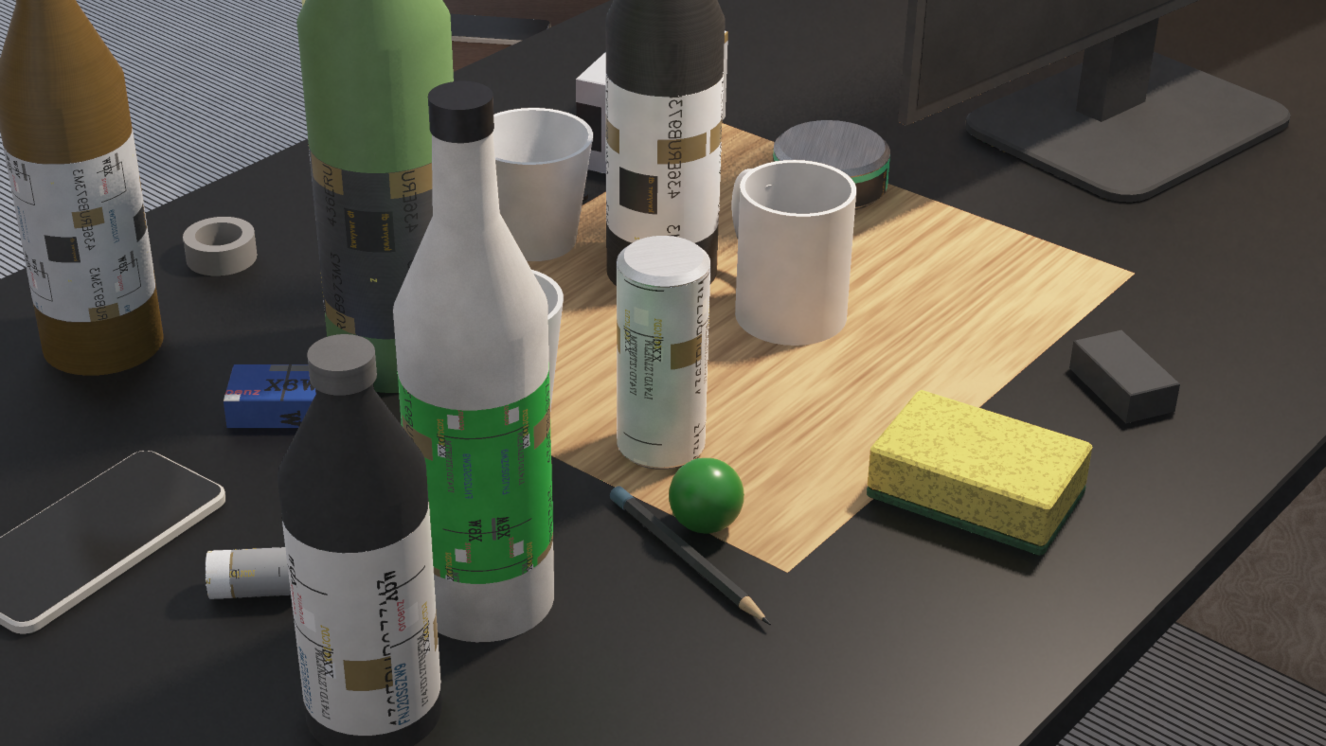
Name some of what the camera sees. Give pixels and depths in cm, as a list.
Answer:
- mug [793,250]: 126.7 cm

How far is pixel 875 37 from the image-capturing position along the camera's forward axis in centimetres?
170.4

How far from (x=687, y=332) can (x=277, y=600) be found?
0.888ft

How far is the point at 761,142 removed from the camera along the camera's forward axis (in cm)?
154.2

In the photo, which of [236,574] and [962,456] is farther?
[962,456]

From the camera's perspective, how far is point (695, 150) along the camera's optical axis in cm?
129.6

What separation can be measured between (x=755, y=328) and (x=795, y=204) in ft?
0.29

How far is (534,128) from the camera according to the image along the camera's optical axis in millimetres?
1406

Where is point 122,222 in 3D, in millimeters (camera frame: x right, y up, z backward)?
(-329, 92, -1225)

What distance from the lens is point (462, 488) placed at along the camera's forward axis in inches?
39.72

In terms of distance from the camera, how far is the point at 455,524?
102.3cm

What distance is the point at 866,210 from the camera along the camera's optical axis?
1456 millimetres

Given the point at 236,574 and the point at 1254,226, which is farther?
the point at 1254,226

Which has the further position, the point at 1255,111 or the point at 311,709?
the point at 1255,111

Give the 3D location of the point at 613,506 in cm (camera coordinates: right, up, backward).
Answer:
(-2.9, -7.7, -116.4)

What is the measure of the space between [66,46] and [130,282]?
158mm

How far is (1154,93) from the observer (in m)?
1.60

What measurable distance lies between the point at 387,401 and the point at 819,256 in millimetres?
286
